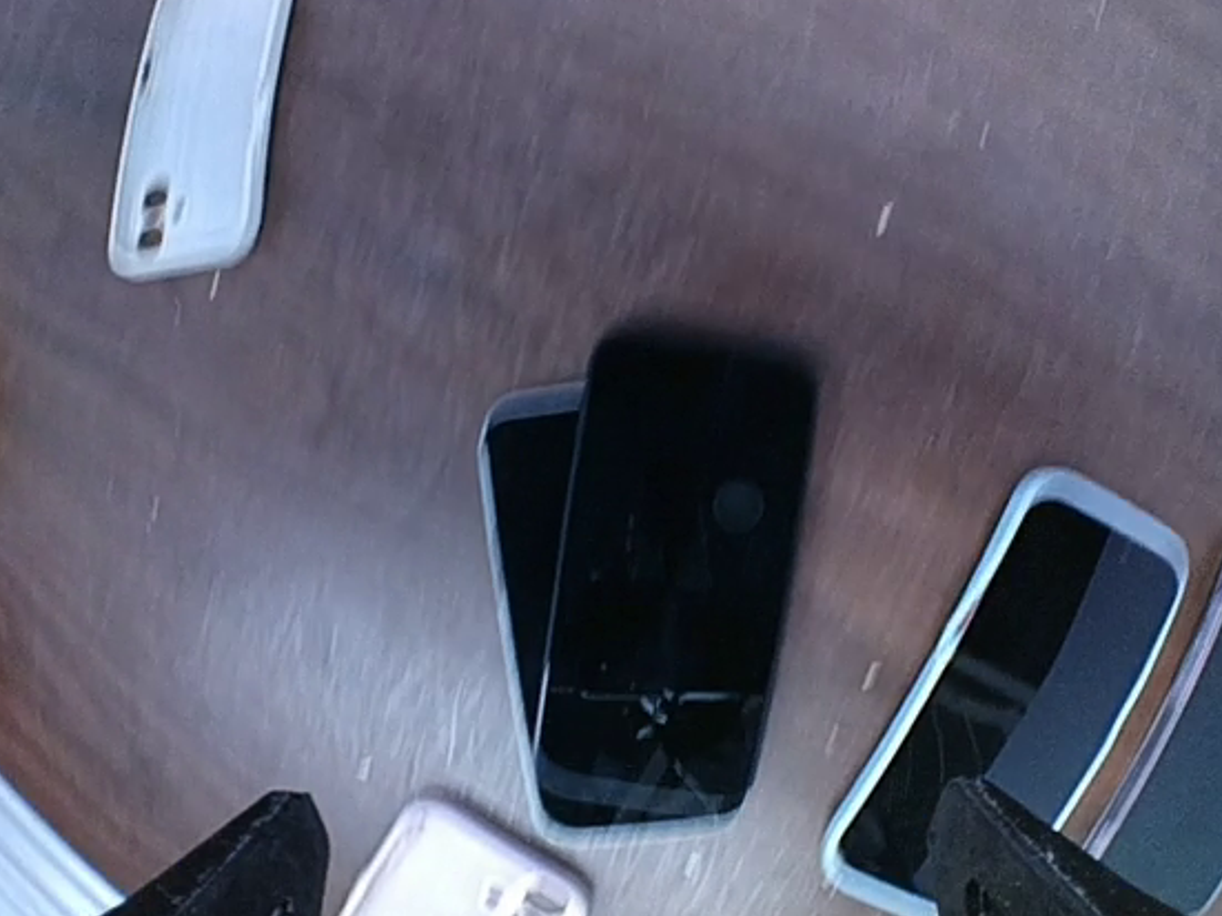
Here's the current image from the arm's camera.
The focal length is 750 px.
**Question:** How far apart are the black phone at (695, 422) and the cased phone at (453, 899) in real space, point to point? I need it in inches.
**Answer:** 7.7 in

